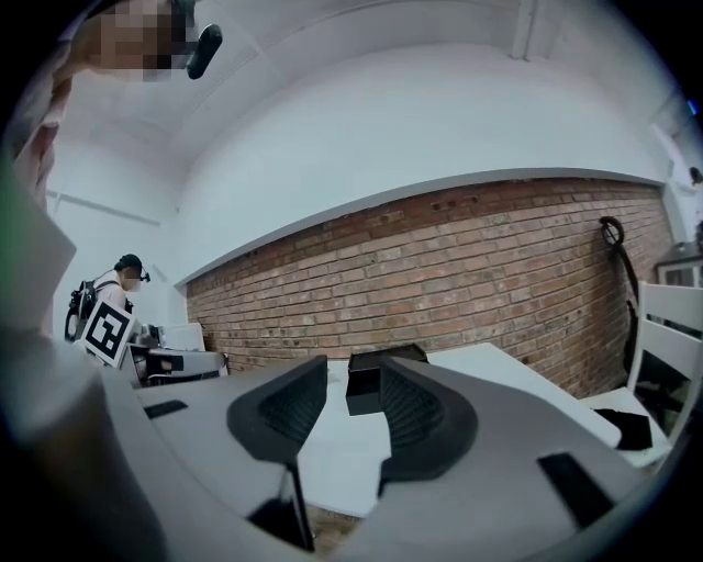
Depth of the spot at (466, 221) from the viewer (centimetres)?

Its depth is about 62.8 centimetres.

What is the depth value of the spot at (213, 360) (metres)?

It's 0.896 metres away.

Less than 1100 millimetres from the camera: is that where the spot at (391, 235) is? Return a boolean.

true

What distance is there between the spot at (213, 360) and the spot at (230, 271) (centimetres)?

Somewhere around 66.4 centimetres.

